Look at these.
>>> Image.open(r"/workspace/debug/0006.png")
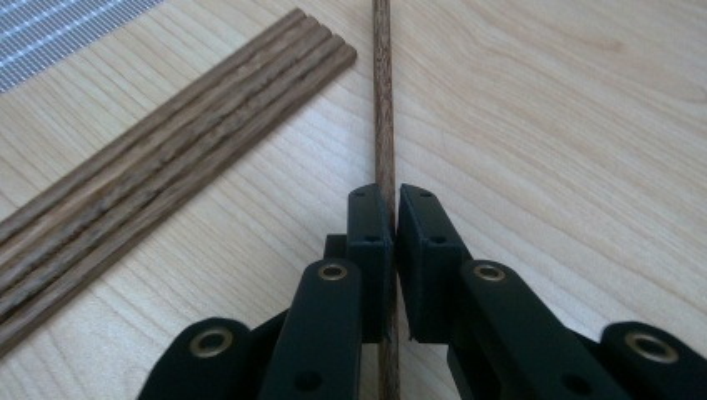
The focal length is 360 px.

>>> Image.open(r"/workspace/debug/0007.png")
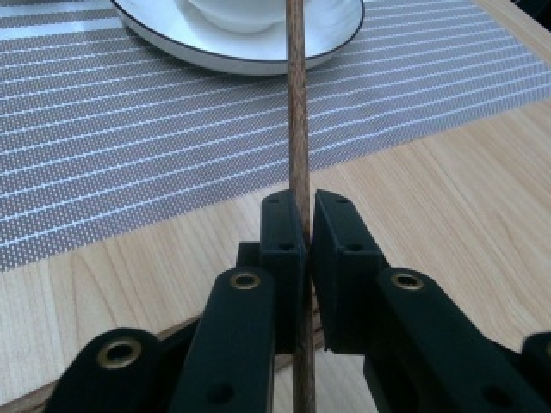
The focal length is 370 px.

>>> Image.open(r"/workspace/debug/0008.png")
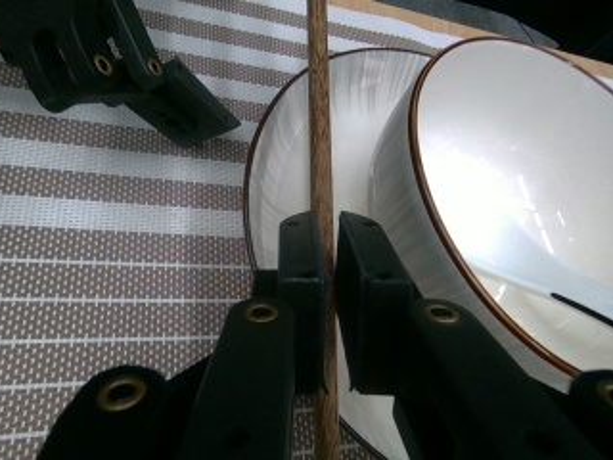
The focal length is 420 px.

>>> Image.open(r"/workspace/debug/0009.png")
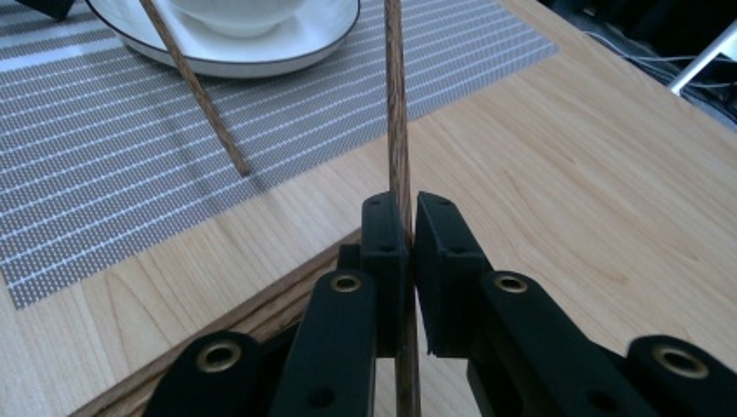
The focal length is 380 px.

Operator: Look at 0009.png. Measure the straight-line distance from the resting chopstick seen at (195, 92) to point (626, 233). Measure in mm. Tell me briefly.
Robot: 278 mm
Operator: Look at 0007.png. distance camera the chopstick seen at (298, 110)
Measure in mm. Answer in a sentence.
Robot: The camera is 122 mm from the chopstick seen at (298, 110).
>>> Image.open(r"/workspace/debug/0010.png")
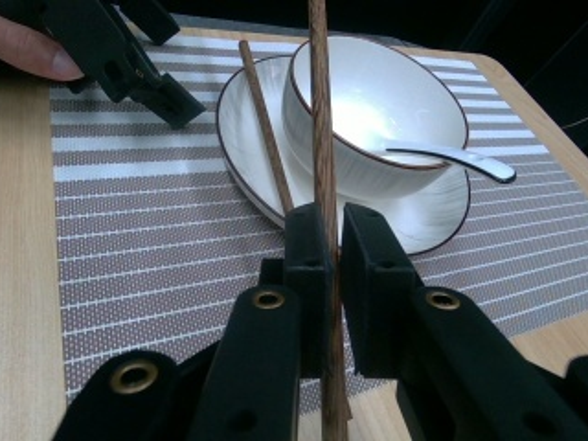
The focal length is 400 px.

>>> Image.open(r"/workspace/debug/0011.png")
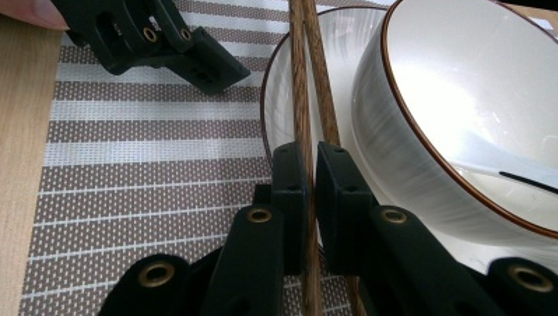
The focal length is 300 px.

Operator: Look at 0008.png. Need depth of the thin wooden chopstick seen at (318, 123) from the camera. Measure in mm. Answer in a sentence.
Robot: That's 122 mm.
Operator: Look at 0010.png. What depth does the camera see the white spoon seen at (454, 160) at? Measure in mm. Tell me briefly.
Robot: About 207 mm.
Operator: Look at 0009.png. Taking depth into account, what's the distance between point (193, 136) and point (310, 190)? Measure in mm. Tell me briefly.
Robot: Somewhere around 76 mm.
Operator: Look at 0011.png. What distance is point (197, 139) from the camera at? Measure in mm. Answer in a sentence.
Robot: Point (197, 139) sits about 151 mm away.
